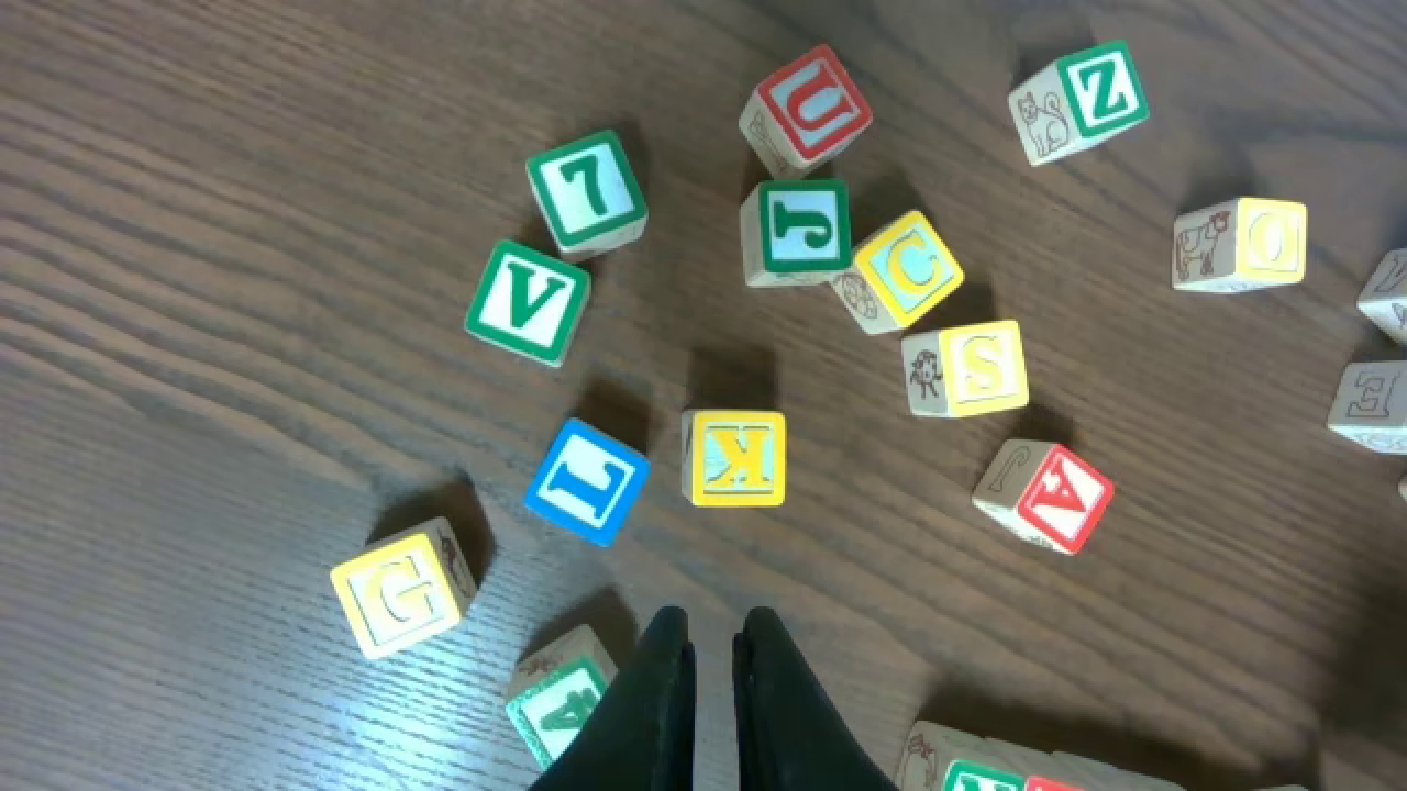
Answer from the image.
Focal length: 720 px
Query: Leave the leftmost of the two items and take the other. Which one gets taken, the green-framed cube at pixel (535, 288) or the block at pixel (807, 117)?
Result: the block
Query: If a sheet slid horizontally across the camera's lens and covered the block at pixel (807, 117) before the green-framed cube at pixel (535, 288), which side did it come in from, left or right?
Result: right
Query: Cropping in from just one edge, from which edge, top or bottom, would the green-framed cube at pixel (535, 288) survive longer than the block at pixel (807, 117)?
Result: top
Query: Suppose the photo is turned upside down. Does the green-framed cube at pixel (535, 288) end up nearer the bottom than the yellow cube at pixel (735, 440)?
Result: yes
